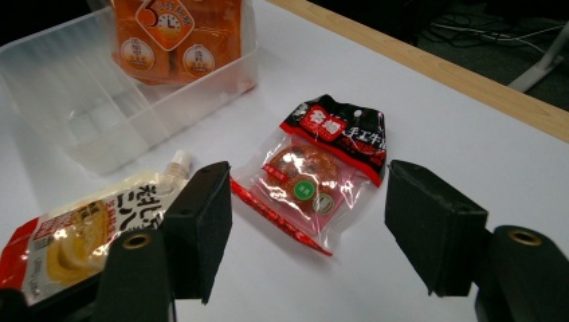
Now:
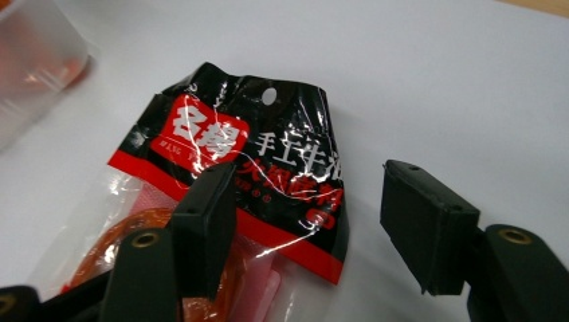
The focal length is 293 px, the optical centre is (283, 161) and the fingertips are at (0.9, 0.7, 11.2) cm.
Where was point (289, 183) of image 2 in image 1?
[363, 147]
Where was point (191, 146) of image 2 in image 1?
[319, 126]
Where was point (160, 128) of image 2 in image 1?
[304, 116]
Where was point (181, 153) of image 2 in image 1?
[314, 128]
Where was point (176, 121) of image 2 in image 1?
[312, 115]
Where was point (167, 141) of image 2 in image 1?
[307, 122]
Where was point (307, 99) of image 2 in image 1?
[375, 117]
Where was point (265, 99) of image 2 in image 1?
[355, 114]
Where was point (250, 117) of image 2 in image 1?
[347, 120]
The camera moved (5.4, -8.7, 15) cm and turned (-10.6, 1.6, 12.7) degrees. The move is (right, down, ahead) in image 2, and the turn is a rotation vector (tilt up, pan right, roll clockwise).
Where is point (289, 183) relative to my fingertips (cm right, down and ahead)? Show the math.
In image 1: (363, 147)
Lens distortion: small
Without the rotation = (363, 147) rotated by (10.6, -1.6, -12.7) degrees = (345, 75)
Disparity in y = 75 − 183 = -108 px
Pixels from centre = 75 − 161 = -86 px
Depth = (focal length × move down − pixels from centre × move ahead) ÷ disparity = (293 × (-8.7) − (-86) × 15) ÷ (-108) = (-2549.1 − (-1290)) ÷ (-108) = -1259.1 ÷ (-108) = 11.7 cm
Right of the camera = (x − centre x) × depth ÷ focal length = (289 − 283) × 11.7 ÷ 293 = 0.2 cm
Down from the camera = (y − centre y) × depth ÷ focal length = (183 − 161) × 11.7 ÷ 293 = 0.9 cm
Offset = (right, down, depth) − fingertips = (0.2, 0.9, 11.7) − (0.9, 0.7, 11.2) = (-0.7, 0.2, 0.5) cm
Would the fingertips close on that exact spot? yes
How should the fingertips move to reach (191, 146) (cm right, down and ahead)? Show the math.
In image 1: (319, 126)
Lens distortion: small
Without the rotation = (319, 126) rotated by (10.6, -1.6, -12.7) degrees = (297, 63)
Disparity in x = 297 − 191 = 106 px
Pixels from centre = 297 − 283 = 14 px
Depth = (focal length × move right − pixels from centre × move ahead) ÷ disparity = (293 × 5.4 − 14 × 15) ÷ 106 = (1582.2 − 210) ÷ 106 = 1372.2 ÷ 106 = 12.9 cm
Right of the camera = (x − centre x) × depth ÷ focal length = (191 − 283) × 12.9 ÷ 293 = -4.1 cm
Down from the camera = (y − centre y) × depth ÷ focal length = (146 − 161) × 12.9 ÷ 293 = -0.7 cm
Offset = (right, down, depth) − fingertips = (-4.1, -0.7, 12.9) − (0.9, 0.7, 11.2) = (-5.0, -1.4, 1.7) cm
Would the fingertips close on that exact spot? no
